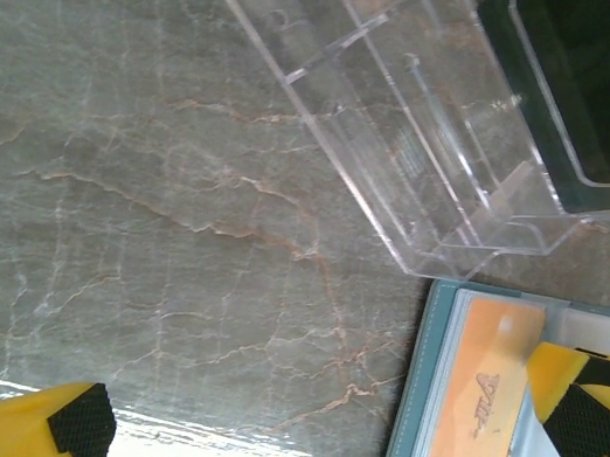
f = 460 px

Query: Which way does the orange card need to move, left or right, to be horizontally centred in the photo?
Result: Left.
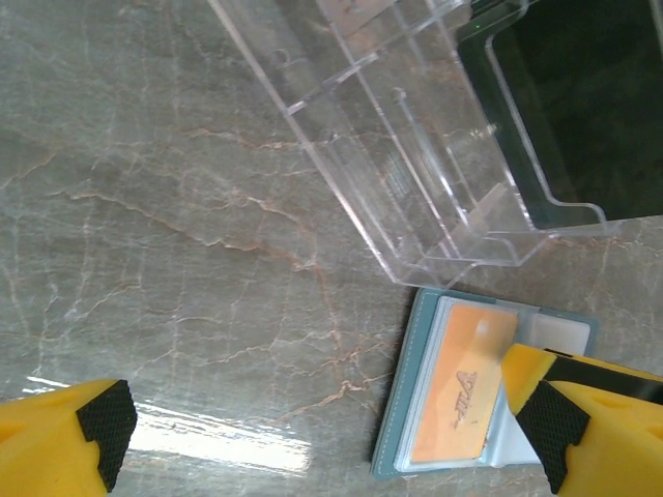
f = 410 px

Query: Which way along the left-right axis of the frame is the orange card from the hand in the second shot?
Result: Right.
